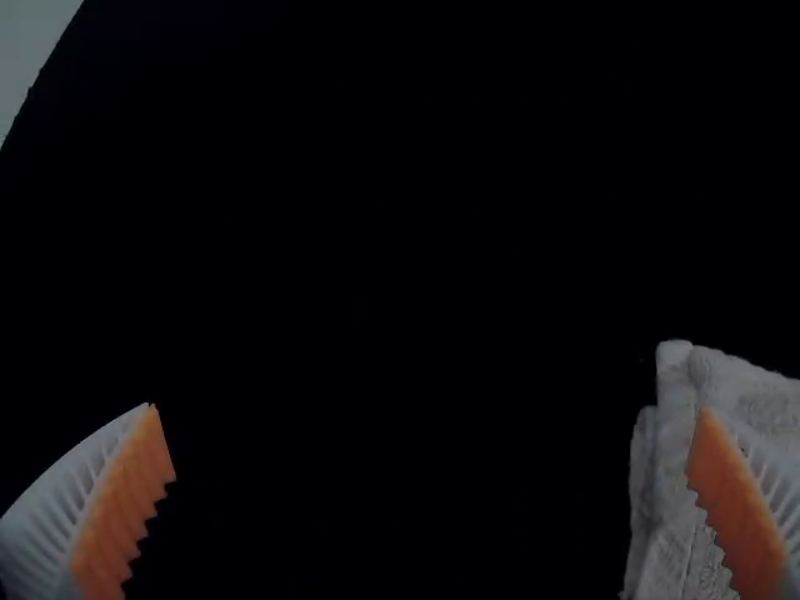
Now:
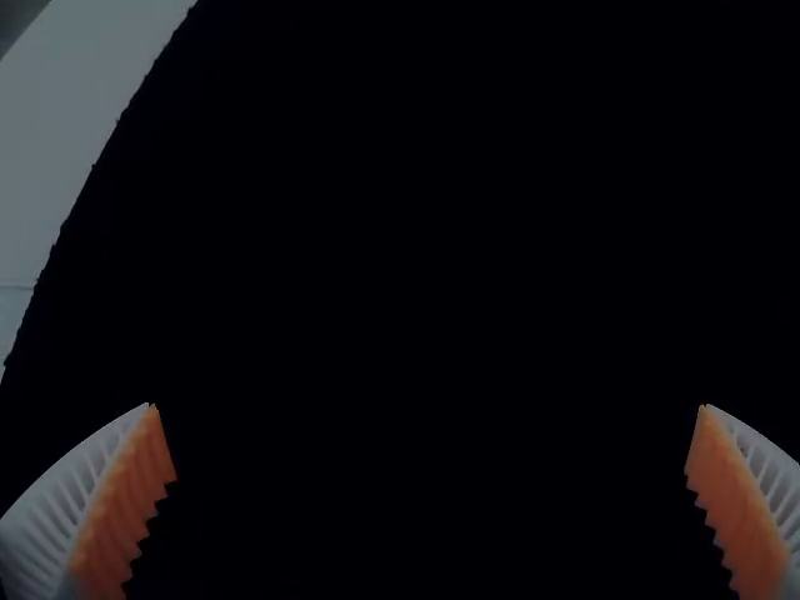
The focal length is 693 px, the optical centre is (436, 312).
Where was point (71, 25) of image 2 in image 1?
out of view
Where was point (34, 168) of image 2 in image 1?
out of view
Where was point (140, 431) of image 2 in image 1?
on the gripper
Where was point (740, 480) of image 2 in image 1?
on the gripper
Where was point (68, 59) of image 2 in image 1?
out of view
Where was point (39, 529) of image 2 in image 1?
on the gripper
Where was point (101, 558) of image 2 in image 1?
on the gripper
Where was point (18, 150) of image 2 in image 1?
out of view
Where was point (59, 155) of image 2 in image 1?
out of view
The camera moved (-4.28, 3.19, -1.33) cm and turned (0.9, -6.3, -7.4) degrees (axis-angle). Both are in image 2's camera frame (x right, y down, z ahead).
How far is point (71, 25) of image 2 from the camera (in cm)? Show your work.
Match in image 1: out of view, so can't triangulate
Estimated depth ≈ 44.5 cm
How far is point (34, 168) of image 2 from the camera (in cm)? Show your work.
Match in image 1: out of view, so can't triangulate
Estimated depth ≈ 33.9 cm
